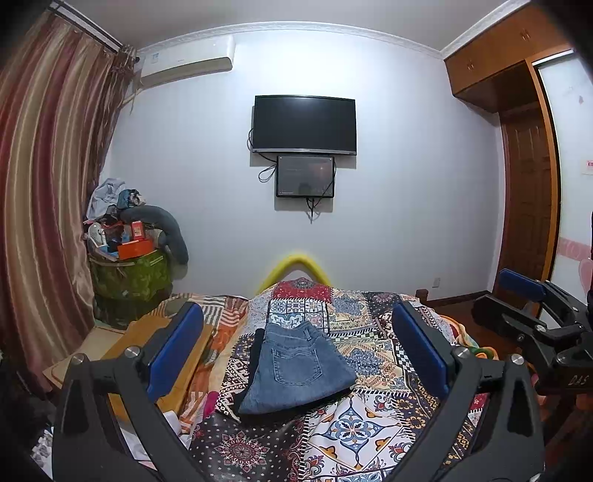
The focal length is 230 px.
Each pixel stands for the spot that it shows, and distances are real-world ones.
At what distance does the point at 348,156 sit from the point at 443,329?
1.31 metres

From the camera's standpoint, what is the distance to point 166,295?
151.8 centimetres

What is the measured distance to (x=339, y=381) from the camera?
1.298 ft

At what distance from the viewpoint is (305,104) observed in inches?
55.21

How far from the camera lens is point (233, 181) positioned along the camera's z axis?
60.78 inches

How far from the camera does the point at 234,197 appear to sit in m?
1.56

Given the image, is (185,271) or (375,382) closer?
(375,382)

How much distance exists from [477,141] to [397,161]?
1.05 m

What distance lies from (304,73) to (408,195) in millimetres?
1254

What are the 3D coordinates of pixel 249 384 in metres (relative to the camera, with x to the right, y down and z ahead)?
(-0.123, 0.366, 0.487)

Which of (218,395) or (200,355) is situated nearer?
(218,395)

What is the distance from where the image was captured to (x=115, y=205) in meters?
1.31

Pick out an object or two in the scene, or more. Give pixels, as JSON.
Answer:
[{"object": "patchwork bedspread", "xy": [370, 438]}]

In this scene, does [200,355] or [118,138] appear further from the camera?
[118,138]

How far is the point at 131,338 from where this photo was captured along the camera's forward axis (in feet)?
1.95

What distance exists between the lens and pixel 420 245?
67.65 inches

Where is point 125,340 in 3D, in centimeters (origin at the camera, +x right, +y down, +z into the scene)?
(-60.7, 35.2, 57.6)

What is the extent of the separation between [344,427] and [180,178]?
1734 mm
